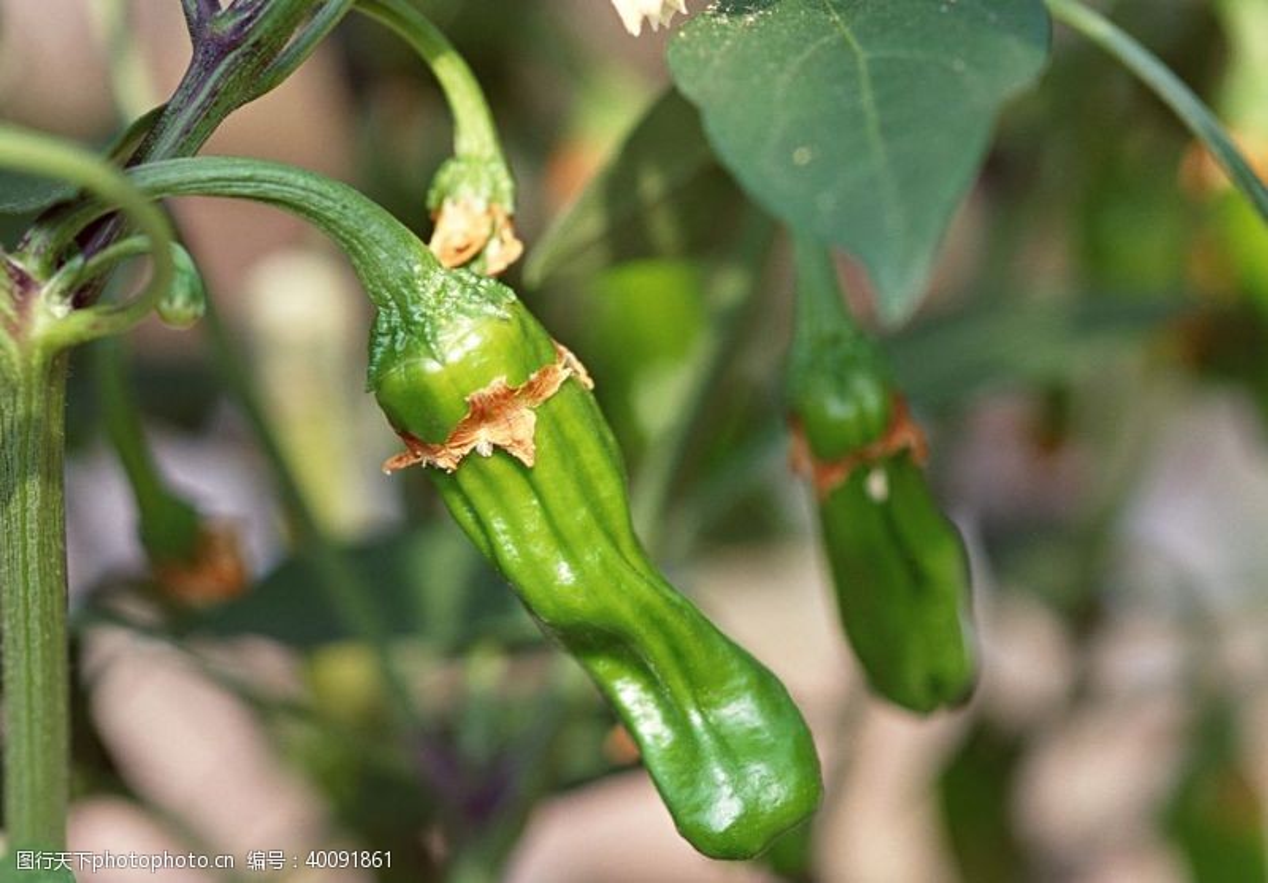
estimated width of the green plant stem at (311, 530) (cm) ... 0.3
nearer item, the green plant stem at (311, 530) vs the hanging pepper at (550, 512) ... hanging pepper
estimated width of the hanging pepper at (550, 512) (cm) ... 1.6
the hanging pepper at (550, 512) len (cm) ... 8.1
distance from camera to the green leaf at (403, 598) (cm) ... 37.1
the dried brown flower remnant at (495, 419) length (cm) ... 2.1
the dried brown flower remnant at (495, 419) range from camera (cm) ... 25.0
